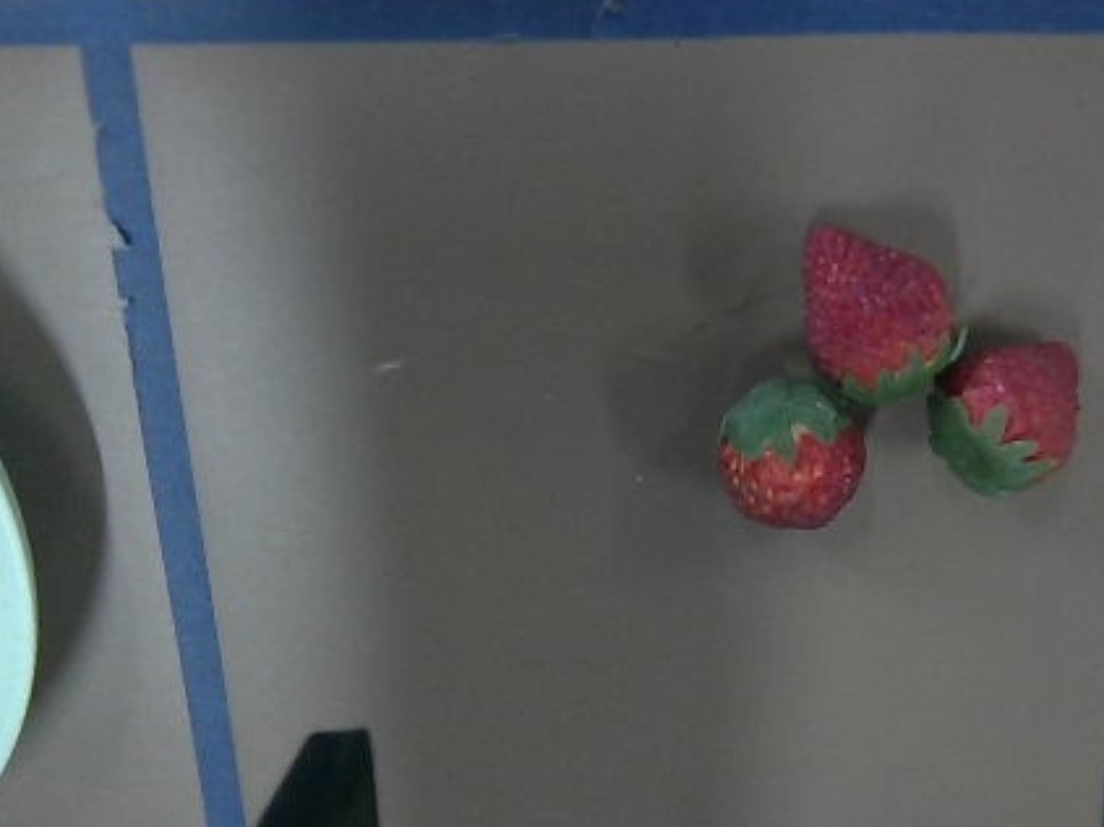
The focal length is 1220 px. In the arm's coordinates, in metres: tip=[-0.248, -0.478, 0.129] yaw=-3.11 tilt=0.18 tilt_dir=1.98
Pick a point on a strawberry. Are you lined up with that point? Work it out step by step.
Strawberry: at (794, 447)
Where the gripper would land: (671, 430)
Error right in the image ≈ 0.024 m
Error up in the image ≈ 0.005 m
Image right, in the arm's axes = (cos(yaw), sin(yaw)) = (cos(-3.11), sin(-3.11)) = (-1.000, -0.032)
Image up, in the arm's axes = (-sin(yaw), cos(yaw)) = (0.032, -1.000)
Move = error right × image right + error up × image up = 0.024 × (-1.000, -0.032) + 0.005 × (0.032, -1.000) = (-0.024, -0.006) m
New position = tip + move = (-0.248, -0.478) + (-0.024, -0.006) = (-0.272, -0.484) m
Distance to move = √((-0.024)² + (-0.006)²) = 0.025 m
Lined up (within 0.02 m)? 0.025 ≥ 0.02, so no
